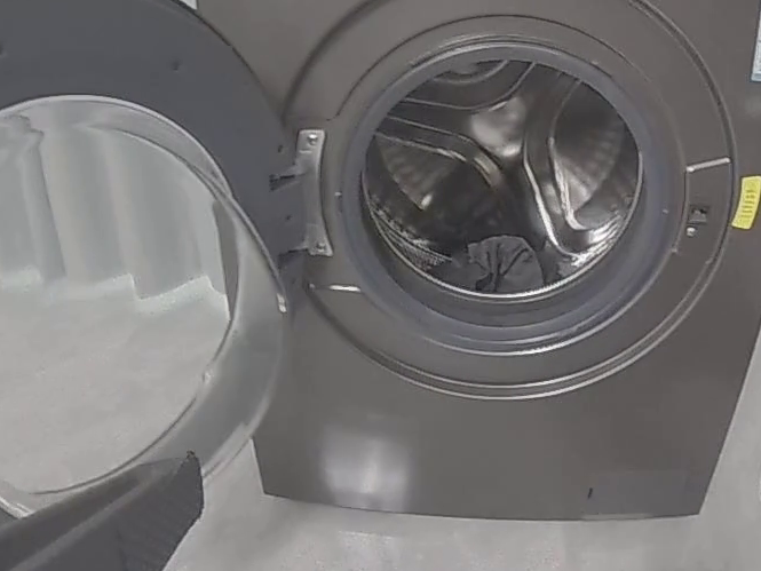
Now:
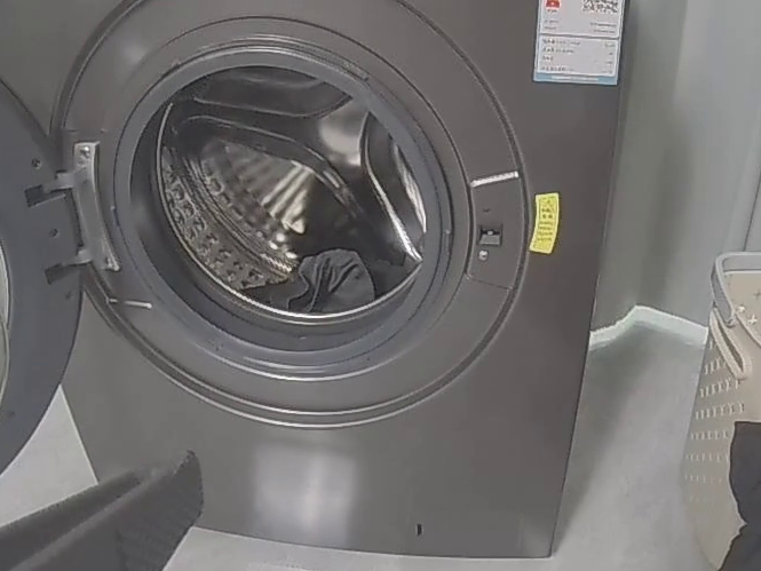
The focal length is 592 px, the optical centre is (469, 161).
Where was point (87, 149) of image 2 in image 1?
[314, 136]
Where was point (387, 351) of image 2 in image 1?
[593, 323]
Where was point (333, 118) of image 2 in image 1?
[487, 113]
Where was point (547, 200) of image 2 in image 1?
[751, 183]
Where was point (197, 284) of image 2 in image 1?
[396, 268]
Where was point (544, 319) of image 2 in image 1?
[733, 291]
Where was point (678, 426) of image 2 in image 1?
out of view
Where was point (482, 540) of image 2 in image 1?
[643, 500]
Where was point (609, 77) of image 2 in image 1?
out of view
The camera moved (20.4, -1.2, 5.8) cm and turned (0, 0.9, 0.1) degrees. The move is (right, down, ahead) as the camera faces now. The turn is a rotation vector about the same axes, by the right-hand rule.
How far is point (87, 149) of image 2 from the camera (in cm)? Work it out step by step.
Same point in image 1: (314, 136)
Lens distortion: too large to triangulate
Estimated depth ≈ 50.3 cm
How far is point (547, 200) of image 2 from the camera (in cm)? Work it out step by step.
Same point in image 1: (751, 183)
Lens distortion: too large to triangulate
Estimated depth ≈ 49.5 cm
